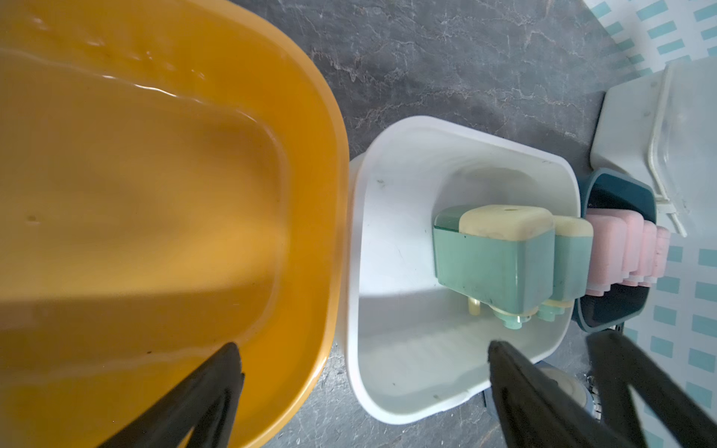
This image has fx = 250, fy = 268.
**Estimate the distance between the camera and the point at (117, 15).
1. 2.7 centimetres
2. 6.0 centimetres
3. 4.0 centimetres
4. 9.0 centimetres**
4.

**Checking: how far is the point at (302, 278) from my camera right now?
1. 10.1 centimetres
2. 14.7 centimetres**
2.

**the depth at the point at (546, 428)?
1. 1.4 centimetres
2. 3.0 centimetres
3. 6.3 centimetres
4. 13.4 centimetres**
3.

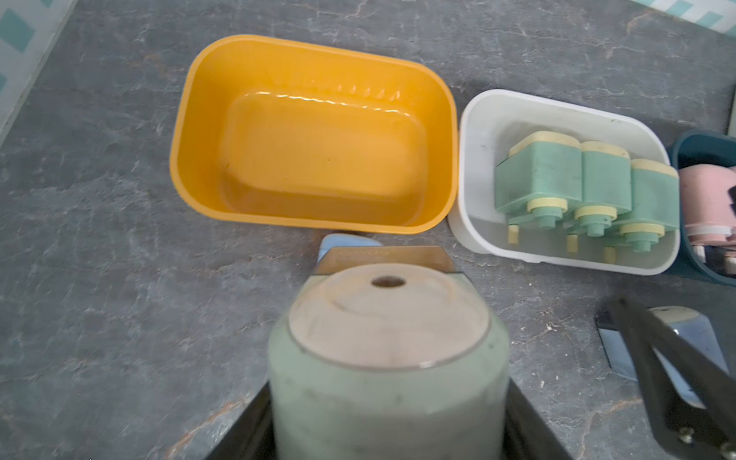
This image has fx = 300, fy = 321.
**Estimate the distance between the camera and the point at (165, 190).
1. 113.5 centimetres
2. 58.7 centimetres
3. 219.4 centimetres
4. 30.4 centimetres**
4.

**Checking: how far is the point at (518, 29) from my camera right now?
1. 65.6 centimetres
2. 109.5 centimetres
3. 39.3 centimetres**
3.

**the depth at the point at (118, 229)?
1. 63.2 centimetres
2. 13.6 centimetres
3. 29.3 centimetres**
3.

